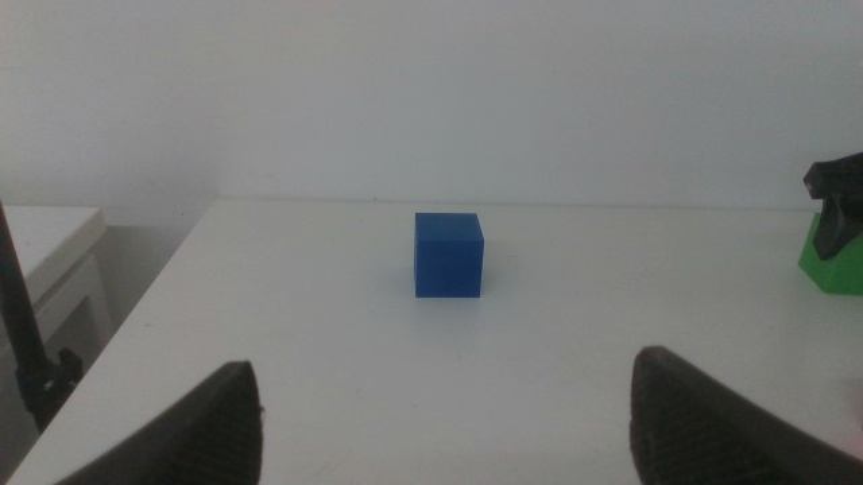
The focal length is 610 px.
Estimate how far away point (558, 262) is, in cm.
54.8
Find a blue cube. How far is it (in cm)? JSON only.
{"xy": [448, 253], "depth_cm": 46.7}
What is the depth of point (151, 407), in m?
0.370
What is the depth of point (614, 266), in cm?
54.3
